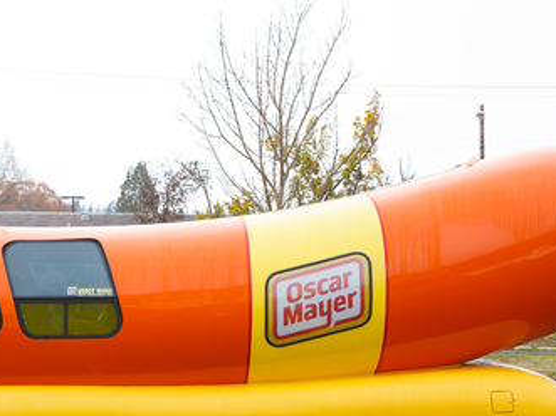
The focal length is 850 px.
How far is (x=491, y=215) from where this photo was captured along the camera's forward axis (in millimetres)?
7589

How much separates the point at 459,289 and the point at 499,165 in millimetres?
1242

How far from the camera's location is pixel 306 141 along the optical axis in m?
18.1

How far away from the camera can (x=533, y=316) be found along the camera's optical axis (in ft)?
25.5

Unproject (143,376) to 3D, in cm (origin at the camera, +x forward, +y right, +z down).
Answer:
(734, -118, 149)

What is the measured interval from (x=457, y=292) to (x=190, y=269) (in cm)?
231

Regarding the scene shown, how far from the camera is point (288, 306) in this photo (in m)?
7.35

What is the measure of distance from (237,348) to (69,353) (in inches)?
57.7

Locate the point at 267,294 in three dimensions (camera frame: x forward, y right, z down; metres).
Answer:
(7.34, -0.09, 0.75)

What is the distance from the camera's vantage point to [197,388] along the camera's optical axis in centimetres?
740

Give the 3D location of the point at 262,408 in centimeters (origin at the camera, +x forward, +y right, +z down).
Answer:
(730, -13, 174)

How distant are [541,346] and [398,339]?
36.6 m

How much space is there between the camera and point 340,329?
739cm

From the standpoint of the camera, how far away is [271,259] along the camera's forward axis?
24.4ft

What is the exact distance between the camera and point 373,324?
743 cm

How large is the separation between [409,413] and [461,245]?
1.51 meters

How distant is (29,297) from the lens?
715cm

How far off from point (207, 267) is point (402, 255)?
1.68 m
